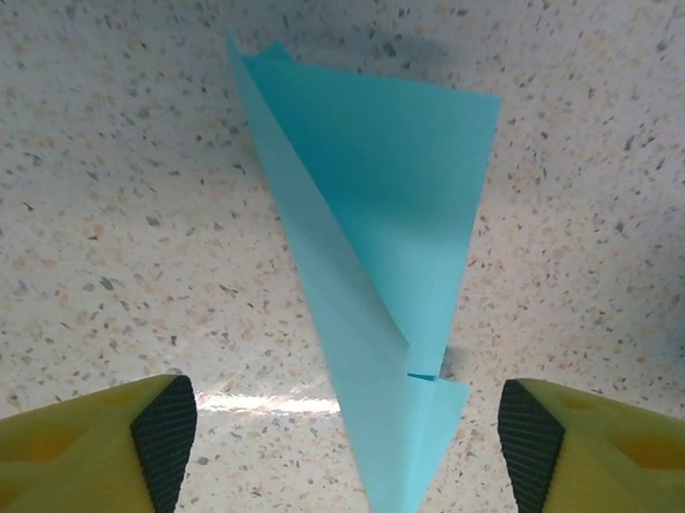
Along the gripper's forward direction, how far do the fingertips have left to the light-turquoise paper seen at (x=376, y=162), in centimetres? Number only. 7.2
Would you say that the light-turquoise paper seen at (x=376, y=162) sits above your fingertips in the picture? yes
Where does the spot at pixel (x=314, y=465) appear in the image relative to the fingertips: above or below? below
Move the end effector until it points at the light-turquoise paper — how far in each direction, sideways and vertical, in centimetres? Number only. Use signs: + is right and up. 0.9, 2.6
